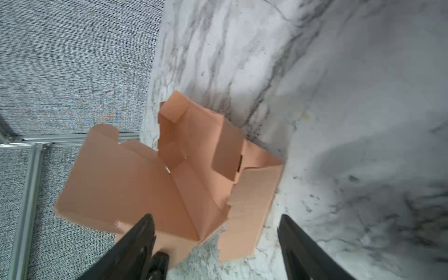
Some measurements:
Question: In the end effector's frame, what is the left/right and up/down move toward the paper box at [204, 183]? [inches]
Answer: It's 0.9 inches to the left and 3.0 inches down in the gripper's frame.

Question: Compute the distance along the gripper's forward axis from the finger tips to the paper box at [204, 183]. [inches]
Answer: Roughly 4.6 inches ahead of the tips.

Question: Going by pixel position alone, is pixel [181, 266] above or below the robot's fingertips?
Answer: Pixel [181, 266] appears below the robot's fingertips in the frame.

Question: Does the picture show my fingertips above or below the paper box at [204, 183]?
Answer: In the picture, the fingertips are below the paper box at [204, 183].

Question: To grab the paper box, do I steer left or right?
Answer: Left, I think.

